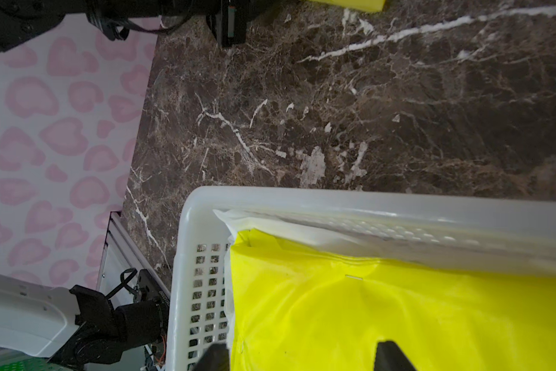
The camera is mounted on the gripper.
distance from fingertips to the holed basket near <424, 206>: 3.2 in
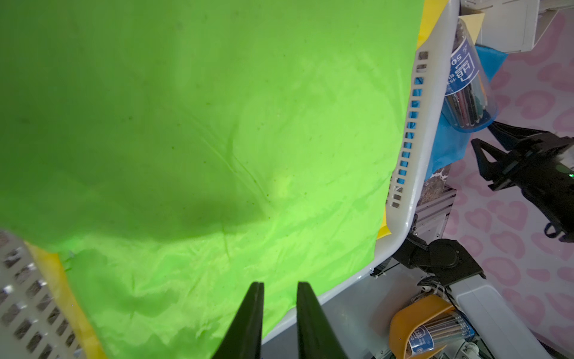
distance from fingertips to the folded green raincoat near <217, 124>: 3.1 in
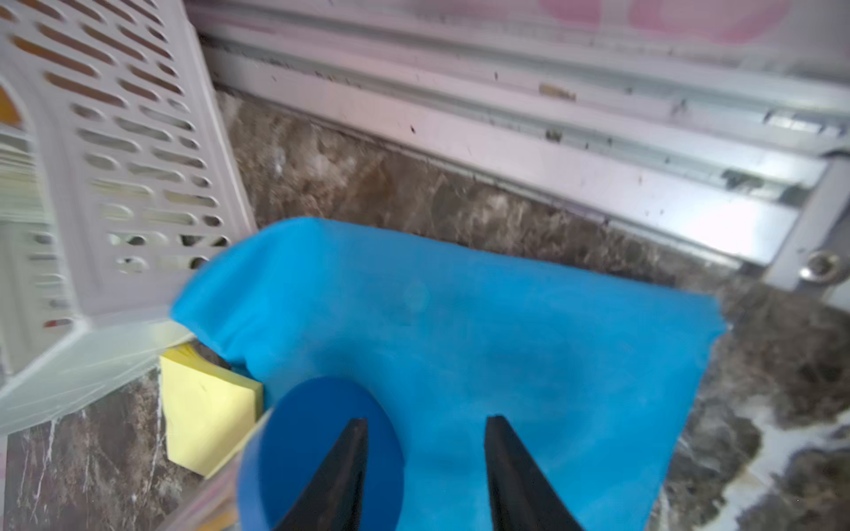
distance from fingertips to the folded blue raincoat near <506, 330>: 2.0 in
